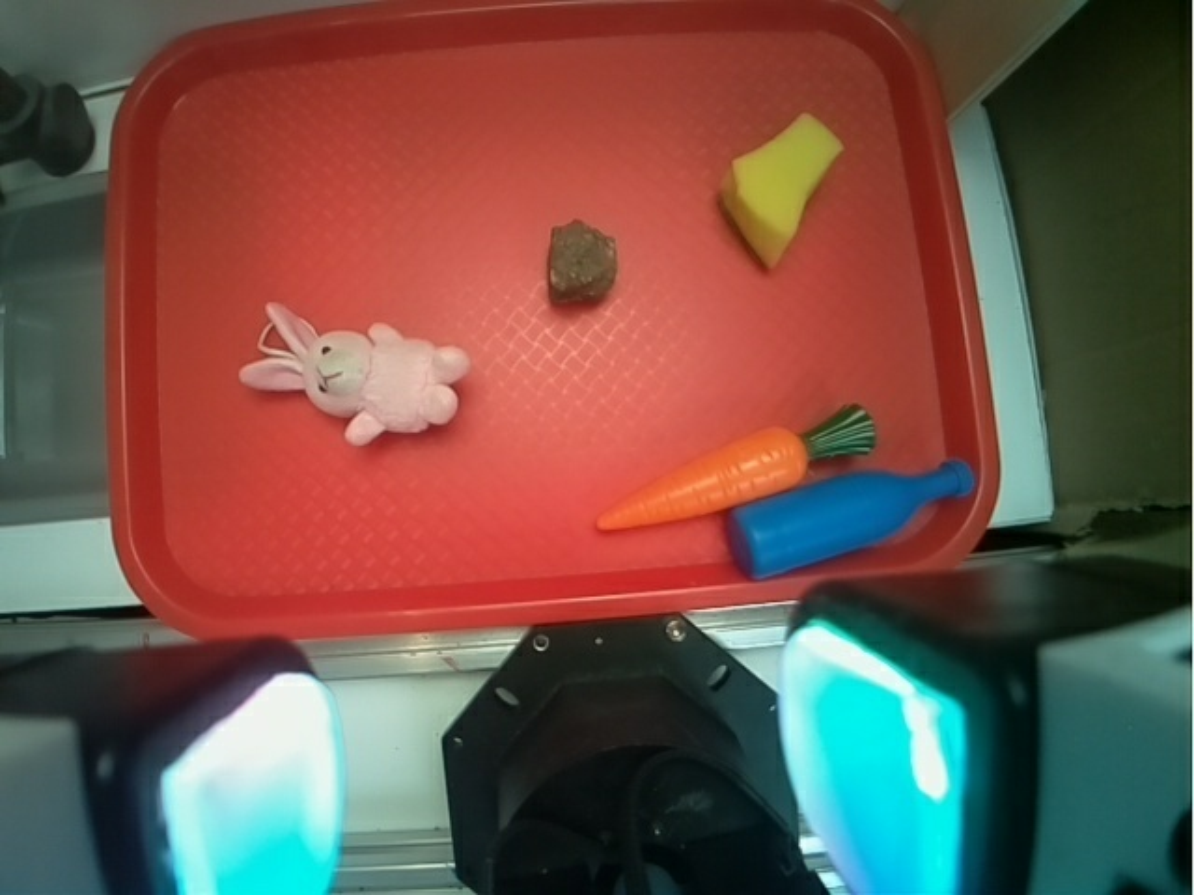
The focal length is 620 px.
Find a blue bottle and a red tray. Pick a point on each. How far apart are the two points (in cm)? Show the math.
Blue bottle: at (840, 517), depth ≈ 26.2 cm
Red tray: at (523, 599), depth ≈ 27.3 cm
Gap in the image plane ≈ 14.2 cm
Depth gap = 27.3 - 26.2 = 1.1 cm
Total distance = √(gap in the image plane² + depth gap²) = √(14.2² + 1.1²) = 14.2 cm
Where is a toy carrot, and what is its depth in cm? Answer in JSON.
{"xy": [717, 480], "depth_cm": 27.4}
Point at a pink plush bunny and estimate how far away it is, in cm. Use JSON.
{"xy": [364, 371], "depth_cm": 27.3}
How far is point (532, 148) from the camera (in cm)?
30.0
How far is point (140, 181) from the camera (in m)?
0.291
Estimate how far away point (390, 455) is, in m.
0.290
